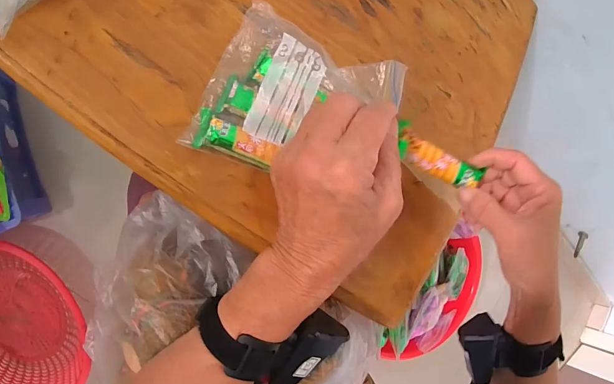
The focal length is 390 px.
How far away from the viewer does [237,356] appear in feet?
0.771

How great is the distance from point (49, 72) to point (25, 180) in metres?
0.467

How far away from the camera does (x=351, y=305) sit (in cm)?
35.6

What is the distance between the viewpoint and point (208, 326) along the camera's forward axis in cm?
24.7

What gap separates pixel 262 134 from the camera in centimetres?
28.3

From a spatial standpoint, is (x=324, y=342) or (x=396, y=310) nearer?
(x=324, y=342)

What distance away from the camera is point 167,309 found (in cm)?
27.7

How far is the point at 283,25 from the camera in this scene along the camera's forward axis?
277 millimetres

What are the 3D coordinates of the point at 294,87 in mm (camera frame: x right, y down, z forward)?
(-9, -78, 278)

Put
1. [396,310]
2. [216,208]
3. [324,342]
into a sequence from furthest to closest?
[396,310] > [216,208] > [324,342]

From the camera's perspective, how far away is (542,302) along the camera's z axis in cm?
27.3

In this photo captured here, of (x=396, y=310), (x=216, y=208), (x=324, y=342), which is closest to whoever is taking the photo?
(x=324, y=342)

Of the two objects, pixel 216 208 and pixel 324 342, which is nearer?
pixel 324 342

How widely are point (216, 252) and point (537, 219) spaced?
0.264 m

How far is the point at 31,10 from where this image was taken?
0.233 meters

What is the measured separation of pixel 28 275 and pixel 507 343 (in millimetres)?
833

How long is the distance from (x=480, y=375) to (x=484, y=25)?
0.387 m

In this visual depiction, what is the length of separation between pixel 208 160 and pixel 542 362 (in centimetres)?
34.6

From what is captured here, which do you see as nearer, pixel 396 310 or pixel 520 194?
pixel 520 194

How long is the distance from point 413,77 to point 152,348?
0.339m

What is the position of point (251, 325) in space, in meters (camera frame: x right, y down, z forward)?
(-0.035, 0.086, 0.236)

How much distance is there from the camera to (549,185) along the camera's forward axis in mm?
259

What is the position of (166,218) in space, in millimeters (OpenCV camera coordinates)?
(-131, 26, 342)
